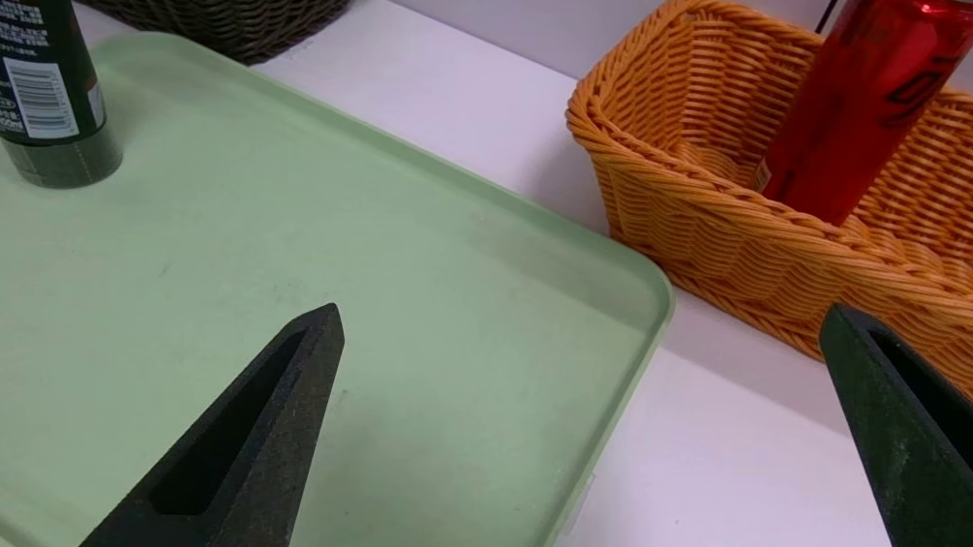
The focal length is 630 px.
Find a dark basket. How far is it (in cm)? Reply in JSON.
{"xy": [251, 28], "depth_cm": 39.4}
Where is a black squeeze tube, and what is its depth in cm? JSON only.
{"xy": [14, 45], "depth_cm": 26.5}
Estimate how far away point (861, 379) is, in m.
0.102
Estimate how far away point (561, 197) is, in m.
0.379
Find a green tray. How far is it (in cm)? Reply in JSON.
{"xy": [96, 296], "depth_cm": 28.1}
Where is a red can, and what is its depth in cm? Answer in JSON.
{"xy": [900, 40], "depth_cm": 26.1}
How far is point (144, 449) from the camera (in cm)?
24.2
